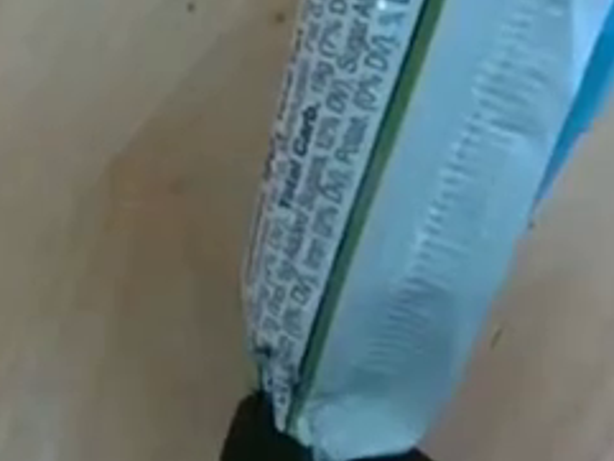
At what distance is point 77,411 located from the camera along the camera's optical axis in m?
0.114

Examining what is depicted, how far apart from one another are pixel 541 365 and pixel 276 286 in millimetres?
55

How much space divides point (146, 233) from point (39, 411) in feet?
0.098

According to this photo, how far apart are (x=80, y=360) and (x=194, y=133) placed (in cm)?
3.6

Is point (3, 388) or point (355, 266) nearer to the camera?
point (355, 266)

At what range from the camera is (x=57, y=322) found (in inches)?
4.46

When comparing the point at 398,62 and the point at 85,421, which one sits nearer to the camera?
the point at 398,62

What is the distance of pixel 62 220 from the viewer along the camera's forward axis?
113 mm

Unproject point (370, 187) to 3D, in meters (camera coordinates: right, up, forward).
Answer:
(0.006, 0.004, 0.083)

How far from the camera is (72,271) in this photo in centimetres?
11.3

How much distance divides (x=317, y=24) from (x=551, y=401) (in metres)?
0.072

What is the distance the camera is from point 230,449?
0.283ft

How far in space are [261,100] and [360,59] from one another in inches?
1.45

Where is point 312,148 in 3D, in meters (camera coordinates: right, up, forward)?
(0.000, 0.008, 0.086)

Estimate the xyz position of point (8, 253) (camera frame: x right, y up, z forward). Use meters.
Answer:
(-0.042, -0.003, 0.112)

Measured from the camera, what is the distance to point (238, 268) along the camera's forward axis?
11.8 cm

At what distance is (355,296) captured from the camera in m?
0.086

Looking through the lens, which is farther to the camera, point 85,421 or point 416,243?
point 85,421

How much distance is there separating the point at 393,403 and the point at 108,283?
0.152ft

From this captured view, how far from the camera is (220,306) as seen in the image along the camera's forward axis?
117 millimetres

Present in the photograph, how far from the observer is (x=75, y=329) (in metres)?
0.114
